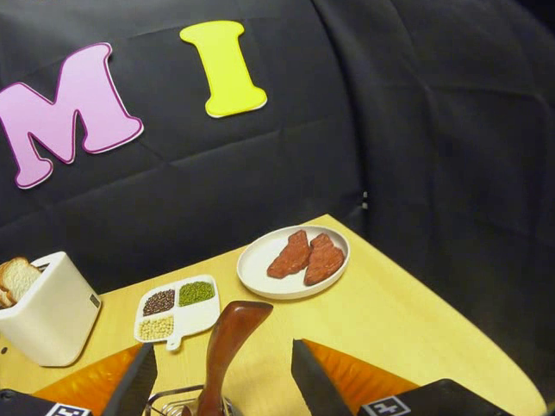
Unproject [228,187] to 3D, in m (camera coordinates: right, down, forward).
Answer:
(-0.118, -0.058, 0.672)

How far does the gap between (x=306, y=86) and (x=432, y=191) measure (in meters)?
0.457

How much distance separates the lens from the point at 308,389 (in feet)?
0.343

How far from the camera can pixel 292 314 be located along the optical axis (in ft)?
1.223

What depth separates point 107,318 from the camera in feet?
1.408

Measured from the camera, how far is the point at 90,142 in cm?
50.1

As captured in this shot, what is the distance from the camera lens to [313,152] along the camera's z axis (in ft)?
2.453

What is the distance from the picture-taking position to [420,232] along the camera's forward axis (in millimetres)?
739

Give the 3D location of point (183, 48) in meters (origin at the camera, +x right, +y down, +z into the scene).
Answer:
(-0.196, -0.440, 0.532)

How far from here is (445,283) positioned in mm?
695

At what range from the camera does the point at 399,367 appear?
9.77 inches

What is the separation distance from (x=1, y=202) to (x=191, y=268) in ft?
1.738

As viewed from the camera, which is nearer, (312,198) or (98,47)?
(98,47)

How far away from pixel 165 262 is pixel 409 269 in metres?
0.738

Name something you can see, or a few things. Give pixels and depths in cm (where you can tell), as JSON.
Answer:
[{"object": "tabletop", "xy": [426, 340], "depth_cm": 27.2}, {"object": "wooden spoon", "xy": [218, 382]}]

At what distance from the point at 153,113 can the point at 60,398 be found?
626 millimetres

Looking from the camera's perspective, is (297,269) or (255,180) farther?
(255,180)

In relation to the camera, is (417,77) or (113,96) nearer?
(113,96)
